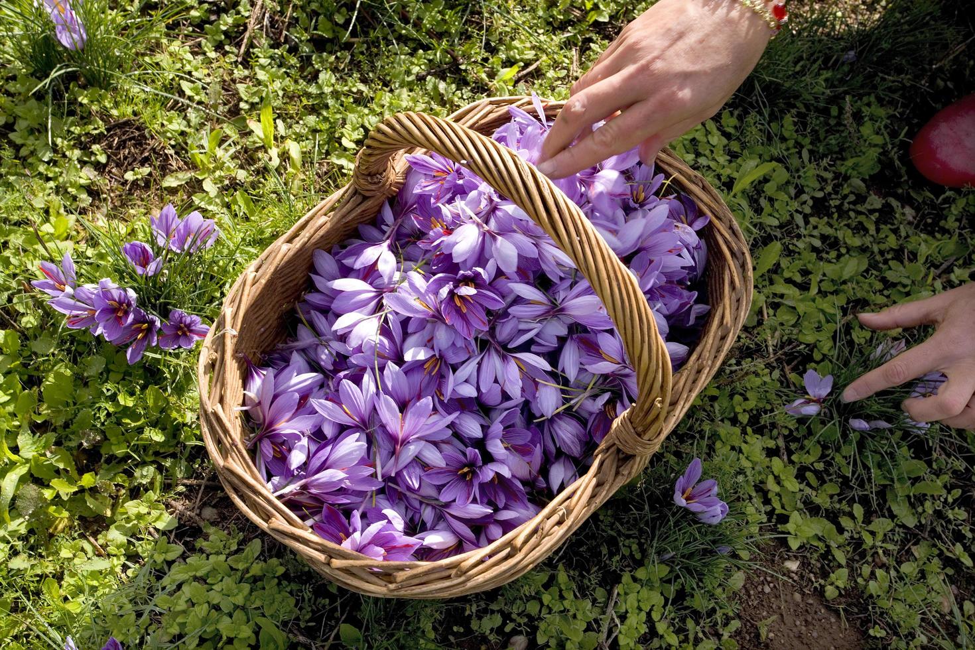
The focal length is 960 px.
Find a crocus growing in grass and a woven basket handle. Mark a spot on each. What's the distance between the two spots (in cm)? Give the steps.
Crocus growing in grass: pixel (184, 230), depth ≈ 78.1 cm
Woven basket handle: pixel (560, 230), depth ≈ 58.3 cm
Offset across the image ≈ 29.1 cm
Depth offset = 78.1 − 58.3 = 19.8 cm
Total distance = √(offset across the image² + depth offset²) = √(29.1² + 19.8²) = 35.2 cm
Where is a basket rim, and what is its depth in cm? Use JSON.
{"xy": [545, 509], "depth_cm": 61.6}
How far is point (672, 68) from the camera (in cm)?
61.2
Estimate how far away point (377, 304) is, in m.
0.688
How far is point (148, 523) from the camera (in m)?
0.767
